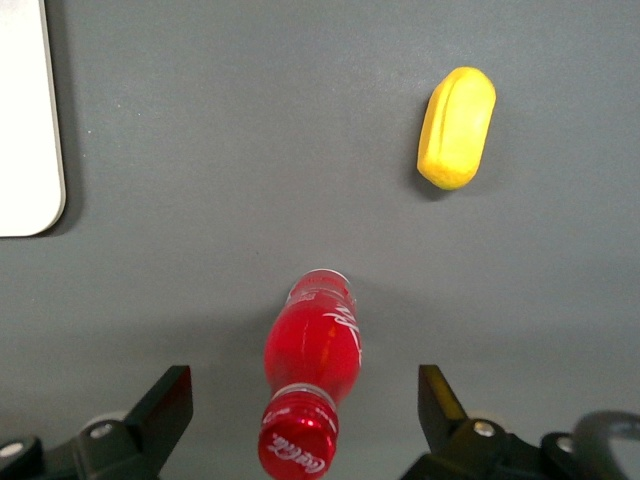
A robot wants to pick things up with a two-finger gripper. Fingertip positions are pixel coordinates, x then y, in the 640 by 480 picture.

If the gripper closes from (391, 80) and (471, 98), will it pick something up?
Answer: No

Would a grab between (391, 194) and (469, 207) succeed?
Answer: No

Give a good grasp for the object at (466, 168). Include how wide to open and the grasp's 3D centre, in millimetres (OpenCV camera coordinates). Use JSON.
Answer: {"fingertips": [[408, 124], [487, 142]], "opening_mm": 58, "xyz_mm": [88, -77, 276]}

